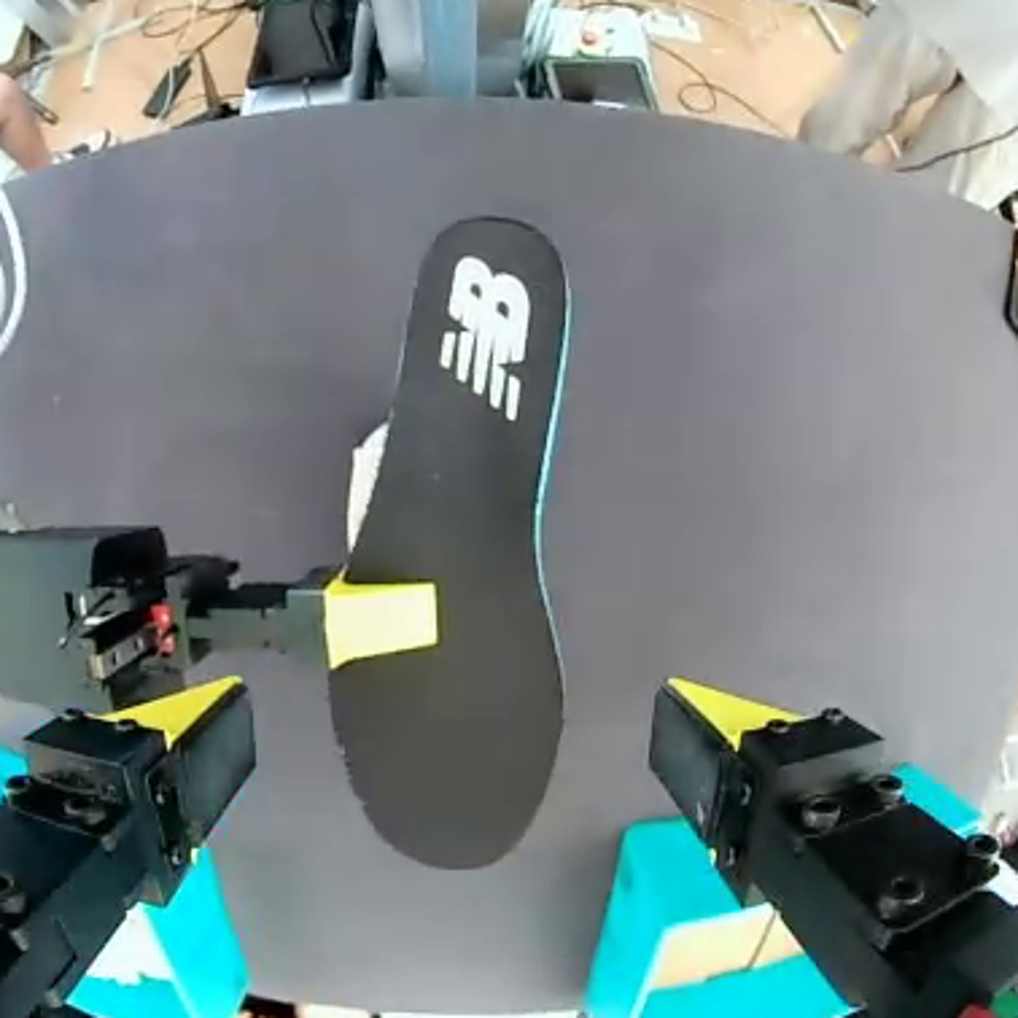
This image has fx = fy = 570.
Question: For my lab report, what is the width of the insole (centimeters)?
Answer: 6.6 cm

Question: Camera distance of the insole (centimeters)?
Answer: 19.6 cm

